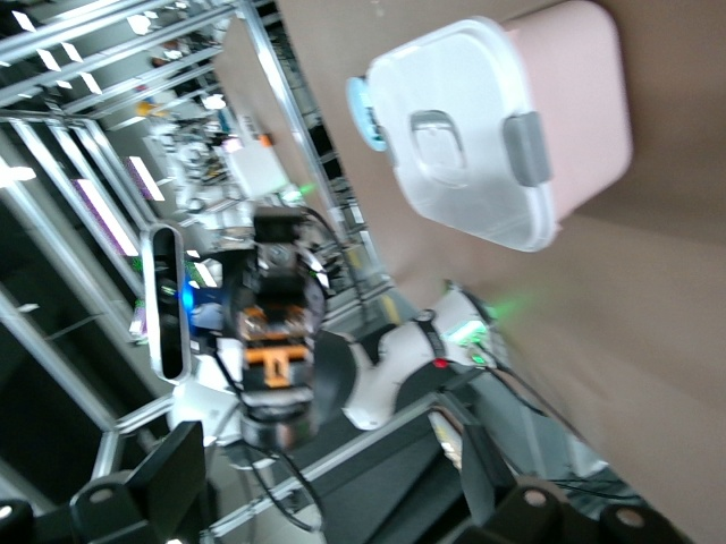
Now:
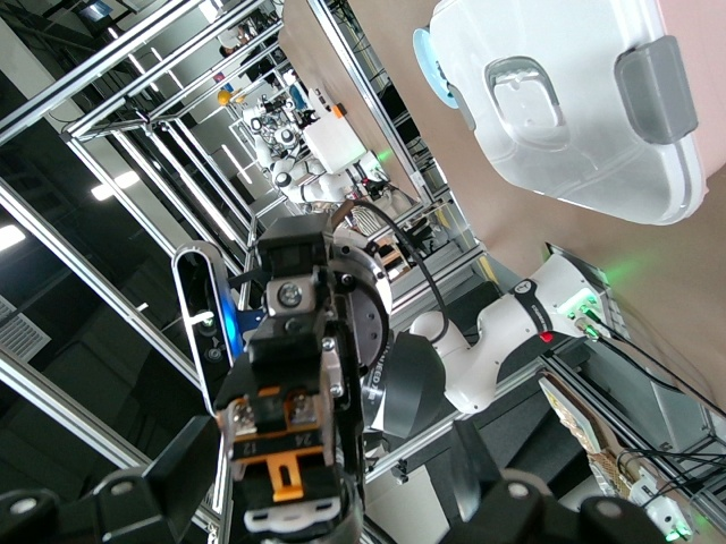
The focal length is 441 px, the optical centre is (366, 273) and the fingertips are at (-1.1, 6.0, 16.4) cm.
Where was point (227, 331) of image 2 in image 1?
[184, 303]
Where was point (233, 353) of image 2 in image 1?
[190, 322]
